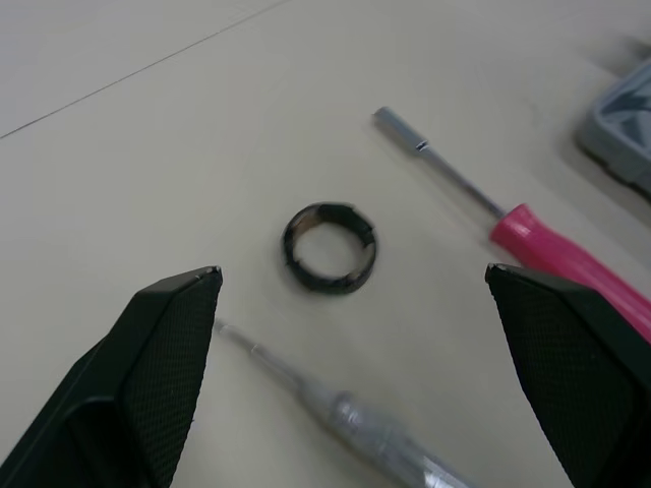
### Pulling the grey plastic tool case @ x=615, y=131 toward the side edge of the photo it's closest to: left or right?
right

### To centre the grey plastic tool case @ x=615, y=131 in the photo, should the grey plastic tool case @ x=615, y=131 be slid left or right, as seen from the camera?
left

